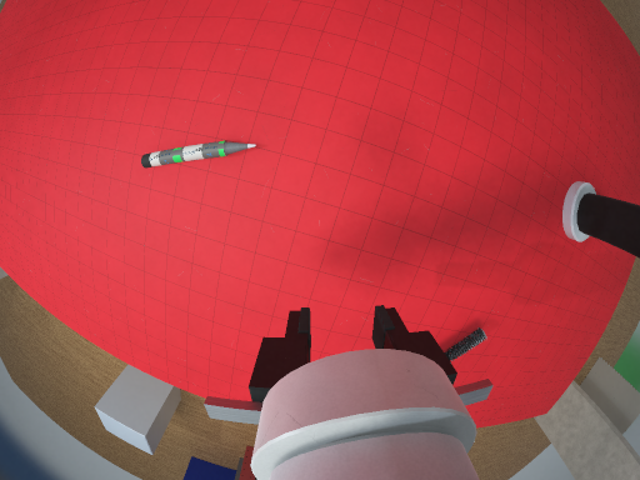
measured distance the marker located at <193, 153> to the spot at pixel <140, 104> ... 11 cm
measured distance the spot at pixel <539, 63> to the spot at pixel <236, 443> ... 219 cm
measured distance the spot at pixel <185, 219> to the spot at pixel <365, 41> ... 27 cm
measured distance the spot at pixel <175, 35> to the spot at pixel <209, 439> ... 212 cm
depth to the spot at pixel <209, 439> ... 134 cm
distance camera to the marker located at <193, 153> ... 22 cm
